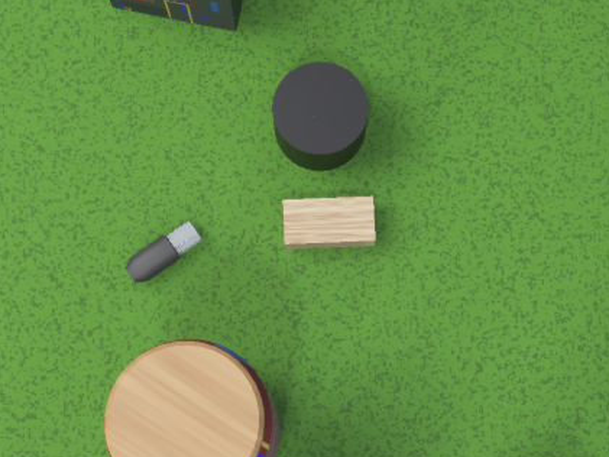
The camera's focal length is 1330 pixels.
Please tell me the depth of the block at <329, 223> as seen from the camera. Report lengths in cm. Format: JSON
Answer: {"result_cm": 71.0}
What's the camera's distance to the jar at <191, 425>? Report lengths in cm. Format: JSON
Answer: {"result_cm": 56.2}
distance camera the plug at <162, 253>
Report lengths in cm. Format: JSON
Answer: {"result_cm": 71.1}
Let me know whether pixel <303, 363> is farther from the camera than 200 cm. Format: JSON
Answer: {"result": false}
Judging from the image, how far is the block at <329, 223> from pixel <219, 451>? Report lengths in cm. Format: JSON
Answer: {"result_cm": 18.5}
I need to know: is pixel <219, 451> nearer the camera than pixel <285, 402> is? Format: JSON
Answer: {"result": true}
